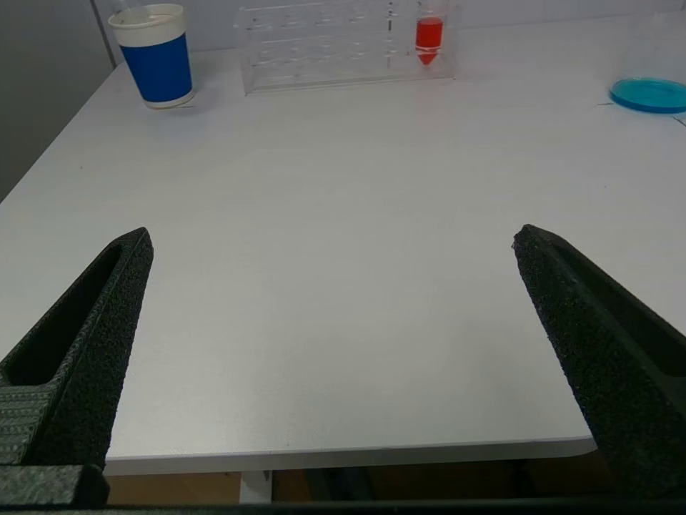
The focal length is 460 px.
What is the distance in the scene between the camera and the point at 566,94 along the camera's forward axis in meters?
0.482

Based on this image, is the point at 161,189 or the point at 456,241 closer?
the point at 456,241

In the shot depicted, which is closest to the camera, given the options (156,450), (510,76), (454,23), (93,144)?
(156,450)

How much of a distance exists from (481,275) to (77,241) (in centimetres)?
29.3

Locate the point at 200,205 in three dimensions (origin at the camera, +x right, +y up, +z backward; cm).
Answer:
(-11.6, 4.2, -36.5)

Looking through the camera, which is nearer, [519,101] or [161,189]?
[161,189]

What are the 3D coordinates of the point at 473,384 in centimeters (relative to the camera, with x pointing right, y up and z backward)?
(6.6, -6.5, -24.2)

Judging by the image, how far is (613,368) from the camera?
8.6cm

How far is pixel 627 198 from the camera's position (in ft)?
1.151

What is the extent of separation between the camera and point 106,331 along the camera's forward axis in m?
0.088

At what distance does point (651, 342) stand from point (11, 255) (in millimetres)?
390

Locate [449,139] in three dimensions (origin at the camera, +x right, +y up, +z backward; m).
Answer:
(0.094, 0.106, -0.423)

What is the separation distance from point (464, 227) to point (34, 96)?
80.0 centimetres

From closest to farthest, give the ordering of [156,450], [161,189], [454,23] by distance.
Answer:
1. [156,450]
2. [161,189]
3. [454,23]

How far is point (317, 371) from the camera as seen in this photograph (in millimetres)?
249

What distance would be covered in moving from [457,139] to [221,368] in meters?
0.295

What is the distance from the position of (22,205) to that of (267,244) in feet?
0.760

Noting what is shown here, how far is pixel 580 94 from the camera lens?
1.586 ft

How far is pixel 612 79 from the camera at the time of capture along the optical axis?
0.504 meters

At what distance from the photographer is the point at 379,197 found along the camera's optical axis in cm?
36.3

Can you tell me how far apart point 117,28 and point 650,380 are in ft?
1.748

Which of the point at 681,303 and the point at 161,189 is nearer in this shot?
the point at 681,303

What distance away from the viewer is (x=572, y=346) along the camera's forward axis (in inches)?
3.93
